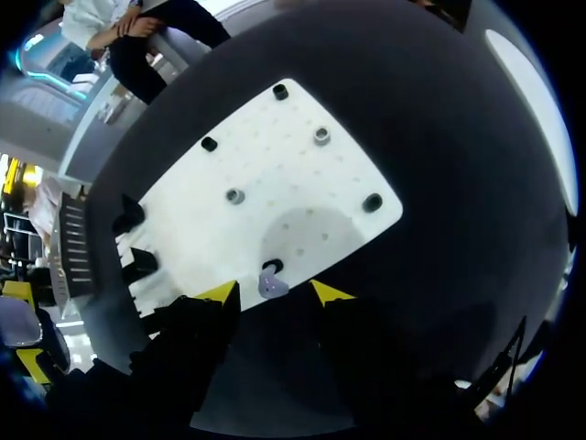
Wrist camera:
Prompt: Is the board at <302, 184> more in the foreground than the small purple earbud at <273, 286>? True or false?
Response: False.

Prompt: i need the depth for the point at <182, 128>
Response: 7.5 inches.

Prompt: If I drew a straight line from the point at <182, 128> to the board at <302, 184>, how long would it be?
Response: 6.5 inches.

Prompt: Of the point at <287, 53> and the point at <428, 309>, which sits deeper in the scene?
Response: The point at <287, 53>.

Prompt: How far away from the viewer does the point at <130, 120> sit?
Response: 63.3 inches.

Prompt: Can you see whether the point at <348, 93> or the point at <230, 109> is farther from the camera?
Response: The point at <230, 109>.

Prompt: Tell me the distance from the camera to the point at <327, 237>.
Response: 5.0 inches.

